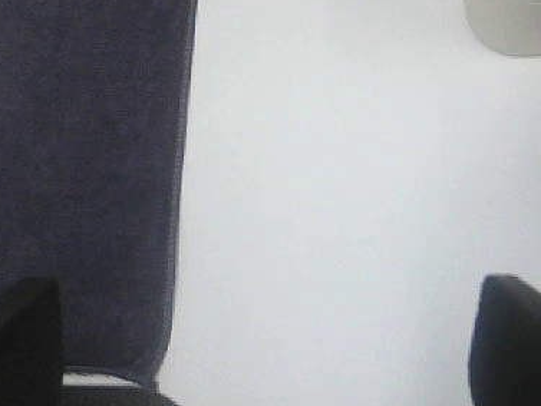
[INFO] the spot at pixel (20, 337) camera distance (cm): 10
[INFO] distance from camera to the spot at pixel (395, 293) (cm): 40
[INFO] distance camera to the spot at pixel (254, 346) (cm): 40
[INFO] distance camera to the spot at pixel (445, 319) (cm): 39
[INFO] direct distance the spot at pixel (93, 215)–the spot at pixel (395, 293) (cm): 18
